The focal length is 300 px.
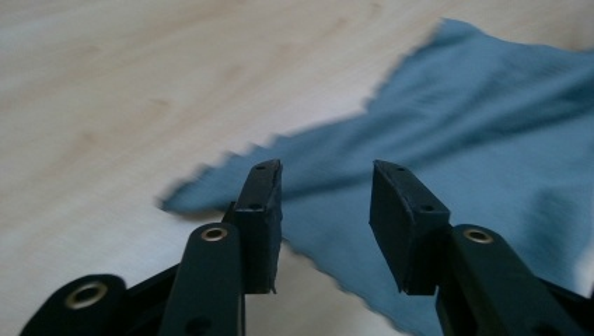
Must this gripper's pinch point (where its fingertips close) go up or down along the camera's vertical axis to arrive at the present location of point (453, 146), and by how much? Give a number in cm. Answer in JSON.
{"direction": "up", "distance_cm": 1.8}

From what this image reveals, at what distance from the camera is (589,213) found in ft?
0.49

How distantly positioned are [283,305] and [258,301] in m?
0.01

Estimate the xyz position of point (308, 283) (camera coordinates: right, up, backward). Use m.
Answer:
(0.006, -0.051, -0.132)

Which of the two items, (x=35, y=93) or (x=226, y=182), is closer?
(x=226, y=182)

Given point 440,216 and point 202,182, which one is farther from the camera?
point 202,182

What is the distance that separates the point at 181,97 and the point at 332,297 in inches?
5.31

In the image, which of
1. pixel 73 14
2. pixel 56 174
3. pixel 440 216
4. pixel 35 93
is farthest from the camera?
pixel 73 14

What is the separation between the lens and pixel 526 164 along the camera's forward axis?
16.4cm

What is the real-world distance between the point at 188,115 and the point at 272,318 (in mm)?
114

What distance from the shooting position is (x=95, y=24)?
20.0cm

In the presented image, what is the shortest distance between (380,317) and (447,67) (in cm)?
15.8

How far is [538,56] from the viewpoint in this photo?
203mm

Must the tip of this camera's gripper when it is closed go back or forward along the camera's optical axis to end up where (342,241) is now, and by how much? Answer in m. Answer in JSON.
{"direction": "forward", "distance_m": 0.029}

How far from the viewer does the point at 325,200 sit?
150mm

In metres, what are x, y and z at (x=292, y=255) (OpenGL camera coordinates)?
(-0.002, -0.040, -0.137)

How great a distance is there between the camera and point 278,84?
183mm

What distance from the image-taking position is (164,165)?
155mm

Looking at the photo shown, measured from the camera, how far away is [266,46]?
0.20 meters

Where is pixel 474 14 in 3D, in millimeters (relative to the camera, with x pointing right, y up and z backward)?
(132, 113, -223)

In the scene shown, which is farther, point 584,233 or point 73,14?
point 73,14

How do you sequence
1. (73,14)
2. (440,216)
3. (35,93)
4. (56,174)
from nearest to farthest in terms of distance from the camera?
(440,216) → (56,174) → (35,93) → (73,14)

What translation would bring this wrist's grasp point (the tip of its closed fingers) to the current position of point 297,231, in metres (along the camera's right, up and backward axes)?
(-0.010, -0.023, -0.030)

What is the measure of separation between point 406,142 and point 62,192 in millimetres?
178

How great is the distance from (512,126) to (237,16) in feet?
0.62

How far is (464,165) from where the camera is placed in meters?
0.16

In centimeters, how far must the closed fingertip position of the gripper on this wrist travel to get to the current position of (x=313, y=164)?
4.7
